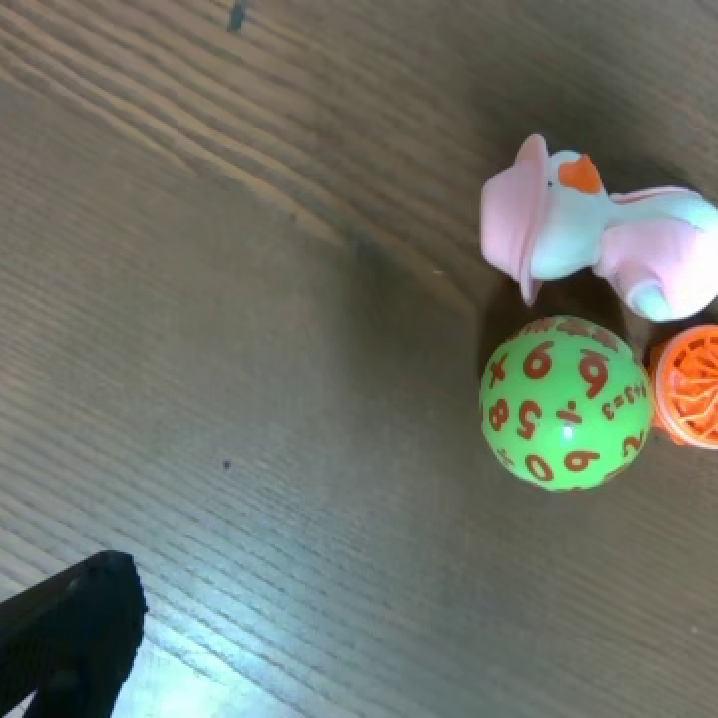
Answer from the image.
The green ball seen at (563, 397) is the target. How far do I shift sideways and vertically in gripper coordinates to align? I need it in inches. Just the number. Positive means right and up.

1.7, -1.4

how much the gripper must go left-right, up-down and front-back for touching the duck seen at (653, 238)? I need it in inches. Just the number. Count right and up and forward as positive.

3.3, 0.2, 6.9

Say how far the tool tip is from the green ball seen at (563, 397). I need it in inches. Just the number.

5.3

